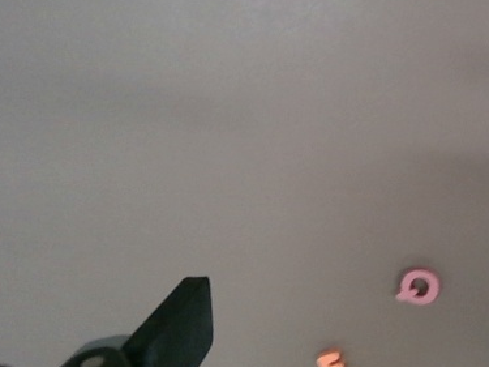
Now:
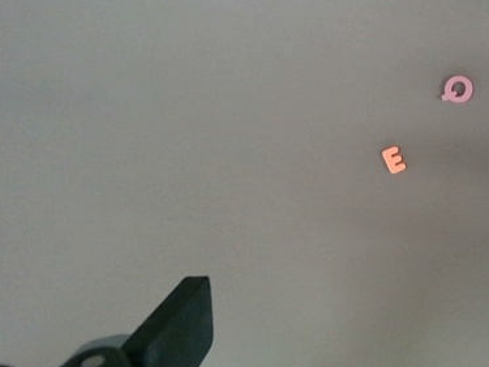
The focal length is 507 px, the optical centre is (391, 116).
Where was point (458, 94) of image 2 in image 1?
[419, 293]
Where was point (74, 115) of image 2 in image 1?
out of view
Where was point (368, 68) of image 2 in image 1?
[302, 252]
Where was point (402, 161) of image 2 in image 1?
out of view
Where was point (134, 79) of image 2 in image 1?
[12, 242]
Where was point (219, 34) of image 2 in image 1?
[116, 196]
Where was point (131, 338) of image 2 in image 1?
on the gripper
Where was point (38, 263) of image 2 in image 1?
out of view
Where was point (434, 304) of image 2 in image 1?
out of view
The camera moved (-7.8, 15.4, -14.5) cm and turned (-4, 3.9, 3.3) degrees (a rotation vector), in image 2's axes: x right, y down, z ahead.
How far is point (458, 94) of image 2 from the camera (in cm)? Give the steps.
In image 1: (419, 293)
Lens distortion: small
With the camera's turn undone = (419, 293) rotated by (4, -3.9, -3.3) degrees = (393, 253)
Parallax in y = 253 - 94 = 159 px
Pixels from centre = 253 - 116 = 137 px
Depth = (focal length * move down - pixels from centre * move ahead) / parallax = (507 * 15.4 - 137 * (-14.5)) / 159 = (7807.8 - (-1986.5)) / 159 = 9794.3 / 159 = 61.6 cm
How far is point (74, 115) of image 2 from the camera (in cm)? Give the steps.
In image 1: out of view, so can't triangulate
Estimated depth: about 61.6 cm
